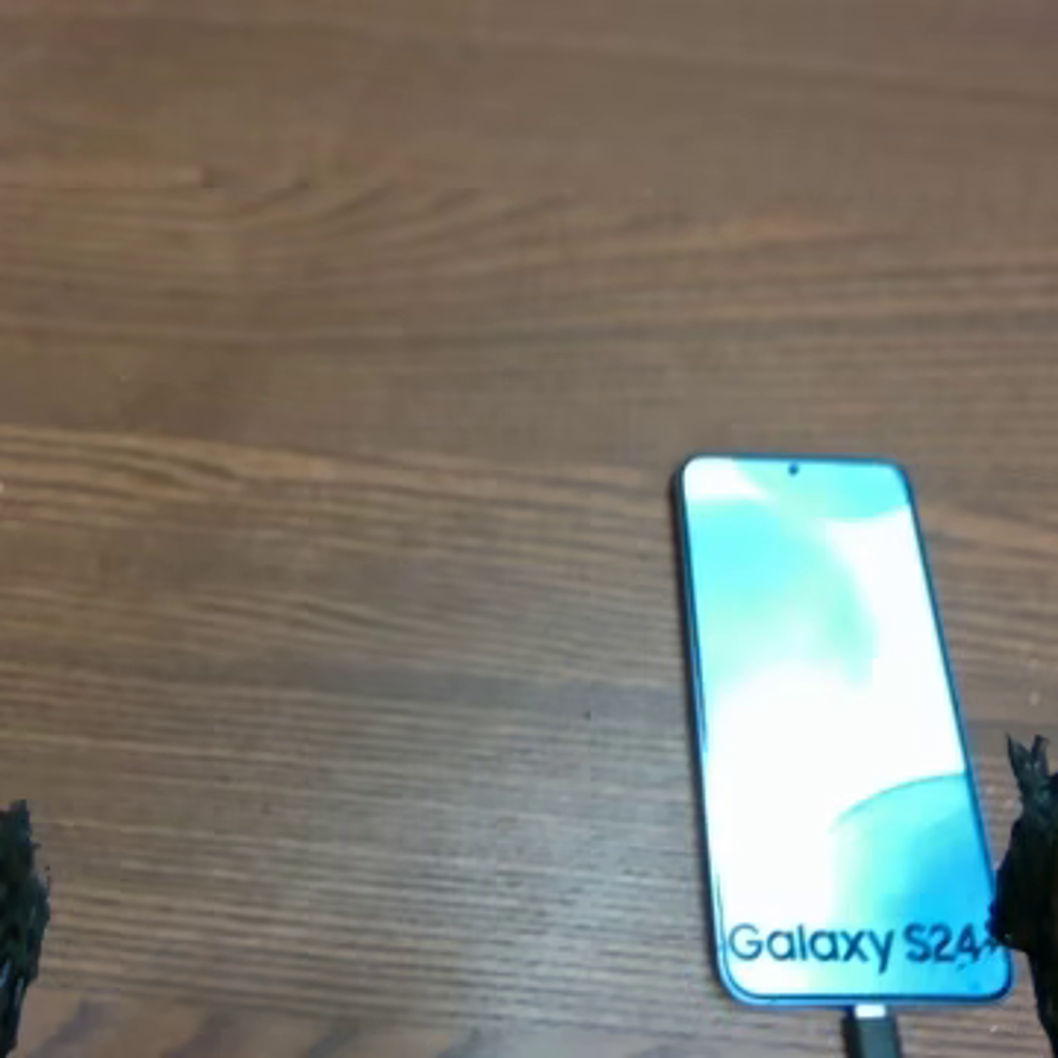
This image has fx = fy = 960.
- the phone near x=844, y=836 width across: 7.5 cm
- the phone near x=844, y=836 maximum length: 15.7 cm
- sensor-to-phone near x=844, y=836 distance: 25.6 cm
